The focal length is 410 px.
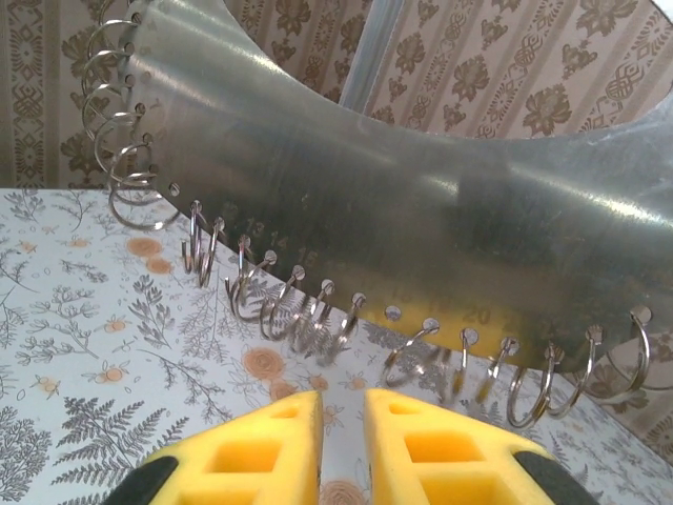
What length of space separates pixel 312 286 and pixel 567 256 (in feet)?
0.21

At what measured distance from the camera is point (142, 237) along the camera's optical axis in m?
0.51

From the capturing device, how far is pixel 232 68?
112 millimetres

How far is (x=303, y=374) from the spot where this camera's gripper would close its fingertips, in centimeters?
32.7

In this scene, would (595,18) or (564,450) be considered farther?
(595,18)

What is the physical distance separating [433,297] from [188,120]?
0.279 feet

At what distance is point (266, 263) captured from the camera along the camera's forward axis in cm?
11.8

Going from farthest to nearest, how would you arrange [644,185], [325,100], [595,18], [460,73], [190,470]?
[460,73] → [595,18] → [325,100] → [644,185] → [190,470]

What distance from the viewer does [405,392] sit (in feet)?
1.42

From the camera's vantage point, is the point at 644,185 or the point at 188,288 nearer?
the point at 644,185

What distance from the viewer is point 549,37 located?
576 millimetres

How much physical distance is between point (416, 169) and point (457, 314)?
37mm

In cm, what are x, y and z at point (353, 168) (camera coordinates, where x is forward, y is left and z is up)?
(10.5, -0.4, 2.1)

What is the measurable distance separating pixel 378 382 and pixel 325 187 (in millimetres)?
358

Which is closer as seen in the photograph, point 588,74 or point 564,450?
point 564,450

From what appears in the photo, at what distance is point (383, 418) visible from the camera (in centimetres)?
7.5

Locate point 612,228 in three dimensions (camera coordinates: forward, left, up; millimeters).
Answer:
(87, -59, 5)

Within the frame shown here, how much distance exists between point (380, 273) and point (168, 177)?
72 millimetres

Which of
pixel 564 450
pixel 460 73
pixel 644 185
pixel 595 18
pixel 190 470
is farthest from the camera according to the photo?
pixel 460 73

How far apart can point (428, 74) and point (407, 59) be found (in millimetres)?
60

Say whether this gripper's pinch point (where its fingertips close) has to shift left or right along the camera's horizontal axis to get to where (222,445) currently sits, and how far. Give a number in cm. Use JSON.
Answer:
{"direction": "left", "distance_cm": 2.1}

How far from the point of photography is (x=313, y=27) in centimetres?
70.9

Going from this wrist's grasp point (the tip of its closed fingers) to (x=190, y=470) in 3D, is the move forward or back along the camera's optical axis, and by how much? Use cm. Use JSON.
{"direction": "back", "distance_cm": 3.3}

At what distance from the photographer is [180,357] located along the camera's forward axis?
37.5cm

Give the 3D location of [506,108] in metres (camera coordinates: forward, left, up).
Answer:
(0.630, -0.257, 0.221)

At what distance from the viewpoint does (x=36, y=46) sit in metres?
0.50

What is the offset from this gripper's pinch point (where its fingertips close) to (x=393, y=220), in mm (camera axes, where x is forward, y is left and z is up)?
(10, -12, 44)
